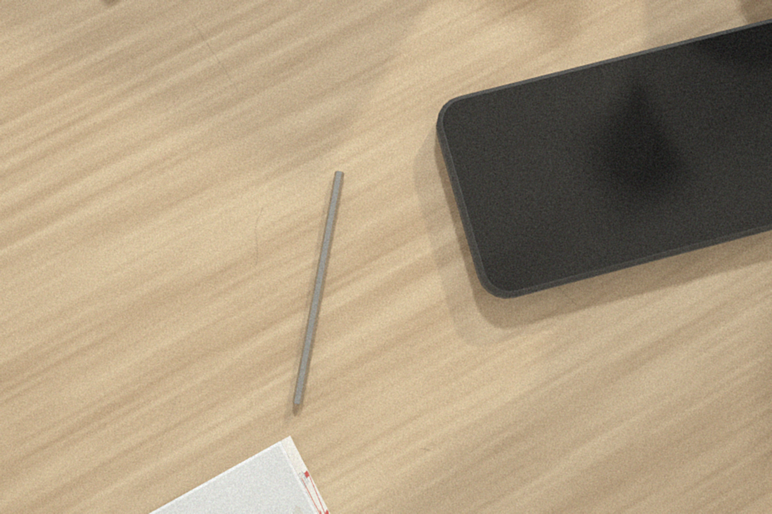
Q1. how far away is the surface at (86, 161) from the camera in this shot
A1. 0.276 m, roughly.

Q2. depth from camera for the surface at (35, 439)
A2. Estimated at 0.259 m.

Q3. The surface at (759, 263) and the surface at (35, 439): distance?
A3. Approximately 0.260 m.

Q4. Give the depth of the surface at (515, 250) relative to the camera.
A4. Roughly 0.263 m.

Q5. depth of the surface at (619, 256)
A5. Around 0.263 m.

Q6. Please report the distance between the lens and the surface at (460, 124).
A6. It's 0.271 m away.

